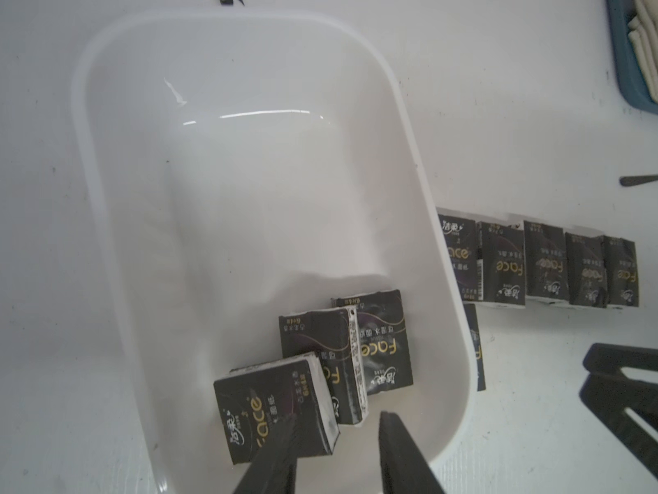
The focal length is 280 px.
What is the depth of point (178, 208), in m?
0.186
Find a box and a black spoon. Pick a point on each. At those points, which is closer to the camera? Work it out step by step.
Box: at (267, 392), depth ≈ 15.6 cm
Black spoon: at (640, 179), depth ≈ 32.9 cm
Compare the depths: 15.6 < 32.9
Closer: box
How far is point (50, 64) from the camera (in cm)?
17.7
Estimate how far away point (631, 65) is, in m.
0.338
